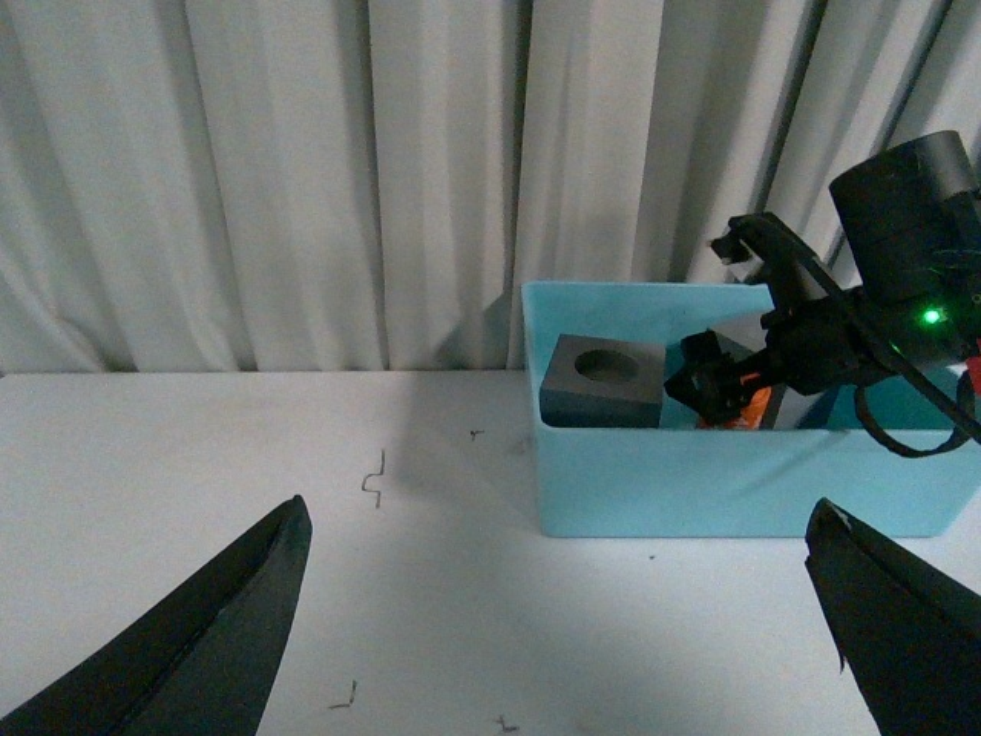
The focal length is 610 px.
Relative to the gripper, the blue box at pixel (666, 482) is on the right.
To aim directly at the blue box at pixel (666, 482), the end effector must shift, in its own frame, down.
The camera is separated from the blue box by 15.9 inches.
